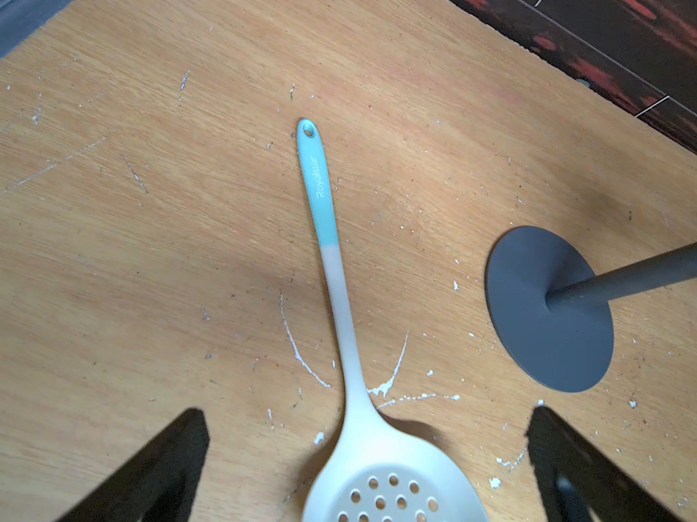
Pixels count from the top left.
Prompt: Fingertips: closer than 35 centimeters to the pole? (Y/N)
Response: Y

Prompt: The handle near column 314, row 164 is on the left or the right of the end effector?
Response: Pretty sure it's left.

Prompt: if the hand moves 30 centimeters straight ahead, does it still fall short of the handle near column 314, row 164
(Y/N)
Response: N

Prompt: As viewed from the wrist camera, by how much is the handle near column 314, row 164 above or below the gripper's line? (Unit: centimeters)
Response: The handle near column 314, row 164 is 1.8 centimeters up.

